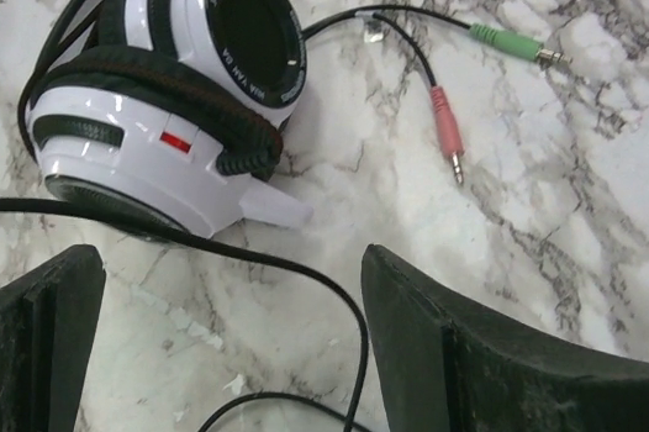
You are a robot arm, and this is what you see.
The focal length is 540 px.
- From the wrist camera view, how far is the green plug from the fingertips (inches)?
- 7.1 inches
